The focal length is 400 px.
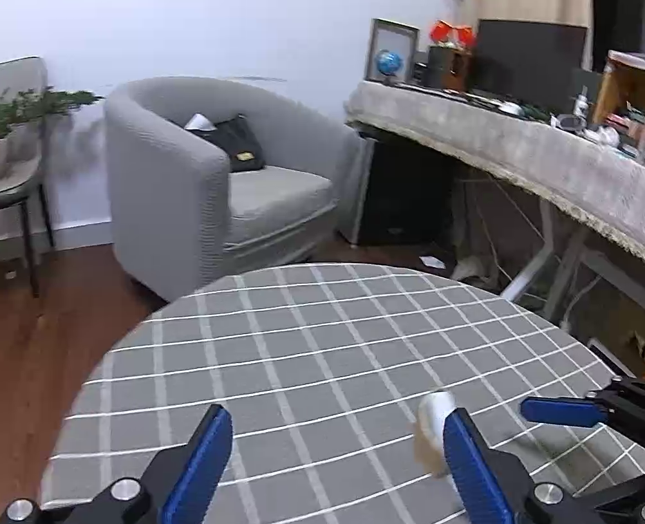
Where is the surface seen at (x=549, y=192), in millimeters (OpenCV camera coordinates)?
(560, -188, 863)

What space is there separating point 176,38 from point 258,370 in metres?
1.454

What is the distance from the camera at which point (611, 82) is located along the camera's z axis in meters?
0.866

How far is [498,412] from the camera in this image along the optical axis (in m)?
0.266

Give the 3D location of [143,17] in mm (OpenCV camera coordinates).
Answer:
(-666, -935, 1165)

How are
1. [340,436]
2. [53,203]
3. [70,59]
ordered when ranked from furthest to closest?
1. [53,203]
2. [70,59]
3. [340,436]

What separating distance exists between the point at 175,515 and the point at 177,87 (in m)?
1.443

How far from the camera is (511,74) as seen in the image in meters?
1.362

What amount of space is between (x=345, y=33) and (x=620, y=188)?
50.40 inches

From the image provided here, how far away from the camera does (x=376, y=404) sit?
0.865 ft

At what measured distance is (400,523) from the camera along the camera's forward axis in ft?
0.596

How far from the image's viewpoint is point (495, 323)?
0.375 m

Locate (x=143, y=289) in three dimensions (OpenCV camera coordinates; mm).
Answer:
(-602, 79, 1236)

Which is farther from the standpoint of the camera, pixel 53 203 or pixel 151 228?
pixel 53 203

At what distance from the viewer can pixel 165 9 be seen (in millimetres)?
1186

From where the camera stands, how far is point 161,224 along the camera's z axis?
92.9 centimetres

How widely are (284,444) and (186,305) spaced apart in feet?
0.549

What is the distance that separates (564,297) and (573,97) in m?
0.664

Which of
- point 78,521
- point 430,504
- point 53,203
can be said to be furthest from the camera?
point 53,203

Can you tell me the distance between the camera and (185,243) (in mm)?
898

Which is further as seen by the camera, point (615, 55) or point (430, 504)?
point (615, 55)

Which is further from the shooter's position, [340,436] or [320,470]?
[340,436]

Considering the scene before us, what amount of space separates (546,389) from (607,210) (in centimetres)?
65.2
